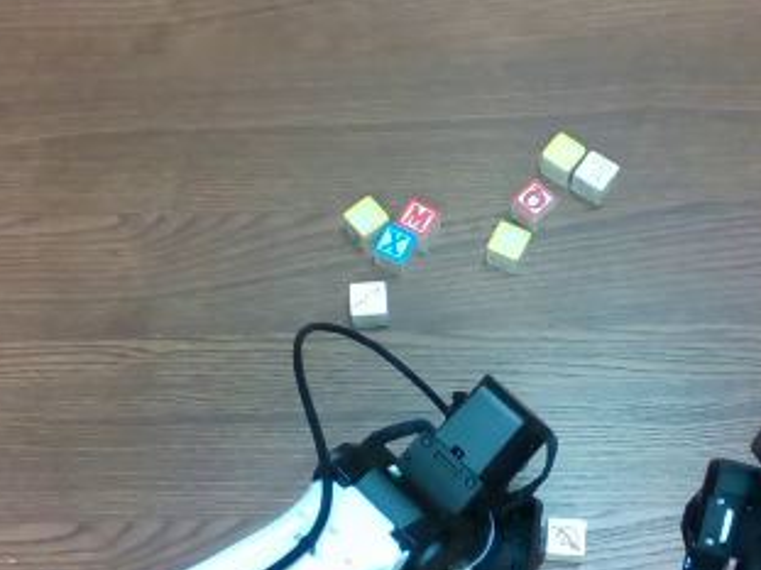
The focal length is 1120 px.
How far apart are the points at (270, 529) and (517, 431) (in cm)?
18.0
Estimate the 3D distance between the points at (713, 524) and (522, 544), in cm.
22.5
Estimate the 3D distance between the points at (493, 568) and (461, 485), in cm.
12.6
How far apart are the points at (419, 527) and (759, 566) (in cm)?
17.5
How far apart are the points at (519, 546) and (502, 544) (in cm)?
1.3
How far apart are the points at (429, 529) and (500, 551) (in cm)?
17.8
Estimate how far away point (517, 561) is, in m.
0.758
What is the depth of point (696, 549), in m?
0.557
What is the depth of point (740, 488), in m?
0.555
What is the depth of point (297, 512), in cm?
56.3
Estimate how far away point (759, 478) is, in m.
0.557
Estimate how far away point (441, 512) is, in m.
0.614
